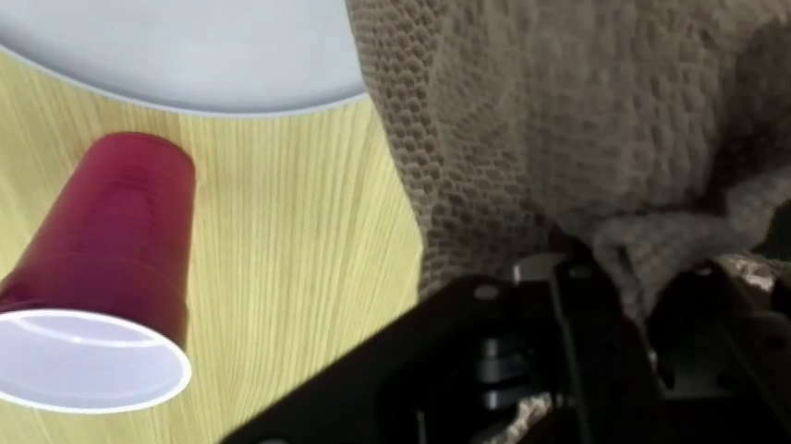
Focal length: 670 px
width of the magenta cup (centimeters): 8.6
d(the crumpled brown waffle-weave cloth at (613,29), the magenta cup at (103,242)) (centimeters): 26.2
